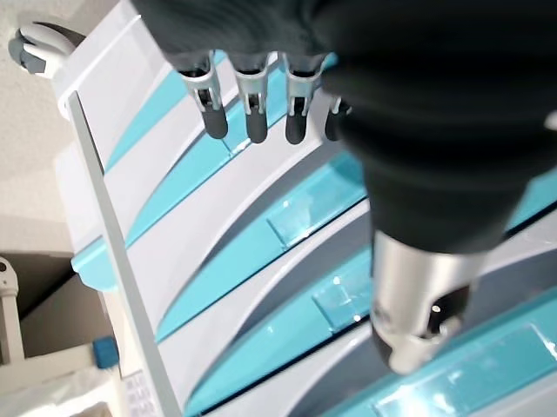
Okay, how far behind point (x=514, y=313) does the lowest drawer fronts seen at (x=305, y=217) sit?
[a] 5.2 centimetres
[b] 2.9 centimetres
=> a
Give me the range from the camera to point (x=247, y=203).
[a] 11.3 centimetres
[b] 20.5 centimetres
=> b
How far apart are point (x=247, y=203) and the lowest drawer fronts seen at (x=305, y=217) in real space, point to point?
[a] 3.1 centimetres
[b] 4.9 centimetres
=> b
Point (x=65, y=255) closer than point (x=475, y=347)?
[a] No
[b] Yes
=> a
Between point (x=23, y=60) and point (x=483, y=352), which is further from where the shot was taken?
[a] point (x=483, y=352)
[b] point (x=23, y=60)
=> b
What's the depth of point (x=355, y=361) in this frame?
[a] 15.6 centimetres
[b] 9.0 centimetres
=> a
